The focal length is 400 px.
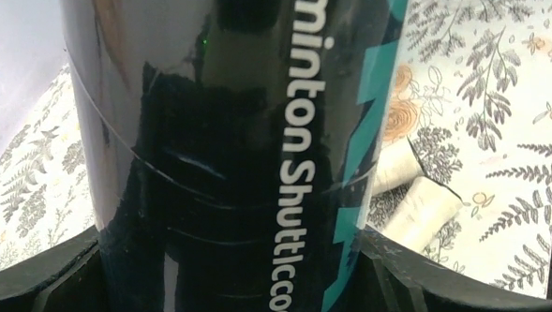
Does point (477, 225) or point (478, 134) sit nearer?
point (477, 225)

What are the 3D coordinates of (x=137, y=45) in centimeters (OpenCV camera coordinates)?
(-2.1, -1.7, 5.9)

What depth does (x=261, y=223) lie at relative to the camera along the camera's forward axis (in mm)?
71

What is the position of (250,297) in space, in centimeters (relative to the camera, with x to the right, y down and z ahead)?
(-0.5, 2.8, 7.8)

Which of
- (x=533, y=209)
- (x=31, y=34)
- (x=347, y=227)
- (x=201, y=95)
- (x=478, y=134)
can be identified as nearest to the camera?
(x=201, y=95)

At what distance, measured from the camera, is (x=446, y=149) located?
0.948 feet

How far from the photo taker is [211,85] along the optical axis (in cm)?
6.0

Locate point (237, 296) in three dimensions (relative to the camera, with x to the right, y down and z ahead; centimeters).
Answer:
(-0.8, 2.7, 7.7)

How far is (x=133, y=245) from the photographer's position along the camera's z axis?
0.077m

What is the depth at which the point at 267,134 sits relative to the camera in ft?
0.211

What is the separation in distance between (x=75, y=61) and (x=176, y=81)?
23mm

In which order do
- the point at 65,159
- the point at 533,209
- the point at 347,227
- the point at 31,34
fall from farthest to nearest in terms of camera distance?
the point at 31,34
the point at 65,159
the point at 533,209
the point at 347,227

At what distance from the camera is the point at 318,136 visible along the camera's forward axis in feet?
0.222

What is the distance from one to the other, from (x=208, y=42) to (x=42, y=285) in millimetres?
57

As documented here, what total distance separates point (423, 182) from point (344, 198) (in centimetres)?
18.9

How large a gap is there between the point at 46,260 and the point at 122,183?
0.117 feet

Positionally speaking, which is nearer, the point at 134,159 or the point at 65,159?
the point at 134,159

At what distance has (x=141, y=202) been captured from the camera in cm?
7.1

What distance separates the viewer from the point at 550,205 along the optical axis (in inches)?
9.56

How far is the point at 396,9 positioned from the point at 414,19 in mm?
332

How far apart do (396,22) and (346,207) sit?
0.035 metres

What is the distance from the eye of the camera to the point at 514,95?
289mm

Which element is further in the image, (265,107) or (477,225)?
(477,225)
